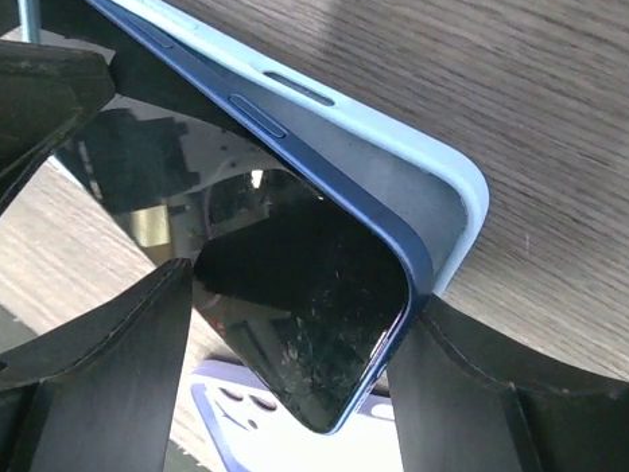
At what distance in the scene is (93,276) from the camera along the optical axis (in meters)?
0.24

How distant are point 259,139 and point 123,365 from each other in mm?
59

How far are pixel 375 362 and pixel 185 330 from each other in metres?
0.05

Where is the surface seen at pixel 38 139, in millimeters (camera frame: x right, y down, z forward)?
(-69, -24, 127)

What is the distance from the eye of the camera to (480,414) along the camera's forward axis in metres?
0.07

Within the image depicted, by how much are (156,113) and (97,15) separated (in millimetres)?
32

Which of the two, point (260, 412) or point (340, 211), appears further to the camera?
point (260, 412)

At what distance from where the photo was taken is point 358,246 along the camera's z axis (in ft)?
0.38

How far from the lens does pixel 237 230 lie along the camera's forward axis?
0.14 m

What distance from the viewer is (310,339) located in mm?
136

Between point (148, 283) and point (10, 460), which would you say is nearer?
point (10, 460)

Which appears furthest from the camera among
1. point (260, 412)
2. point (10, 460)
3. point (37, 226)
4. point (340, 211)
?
point (37, 226)

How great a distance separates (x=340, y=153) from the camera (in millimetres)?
134

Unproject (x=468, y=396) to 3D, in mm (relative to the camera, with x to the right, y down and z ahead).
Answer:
(22, 23, 77)

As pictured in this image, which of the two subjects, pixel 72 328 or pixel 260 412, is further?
pixel 260 412

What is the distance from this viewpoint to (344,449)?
0.20 meters

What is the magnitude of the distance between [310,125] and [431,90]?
0.103ft

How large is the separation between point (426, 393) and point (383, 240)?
3.2cm

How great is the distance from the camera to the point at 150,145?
0.482ft

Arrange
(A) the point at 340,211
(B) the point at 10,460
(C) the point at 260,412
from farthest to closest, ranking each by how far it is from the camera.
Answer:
(C) the point at 260,412 > (A) the point at 340,211 > (B) the point at 10,460

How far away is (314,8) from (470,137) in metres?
0.05

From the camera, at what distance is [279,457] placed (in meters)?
0.23

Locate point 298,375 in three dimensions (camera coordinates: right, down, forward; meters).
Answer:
(-0.004, 0.038, 0.144)
